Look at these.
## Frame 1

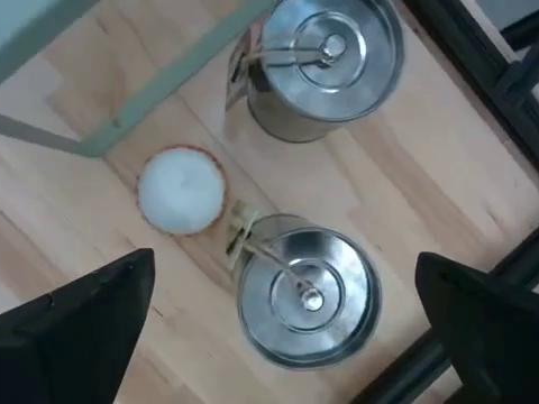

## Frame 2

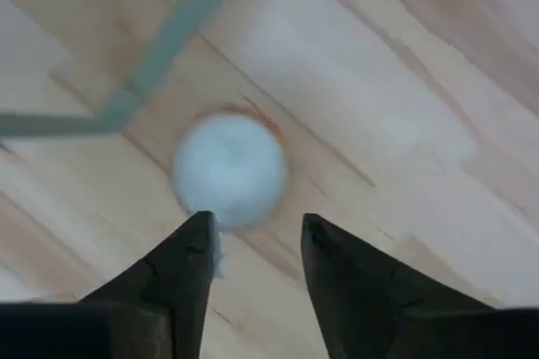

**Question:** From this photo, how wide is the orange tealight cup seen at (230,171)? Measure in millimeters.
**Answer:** 57

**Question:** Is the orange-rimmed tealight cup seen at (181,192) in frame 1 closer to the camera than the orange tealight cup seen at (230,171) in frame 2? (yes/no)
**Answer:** No.

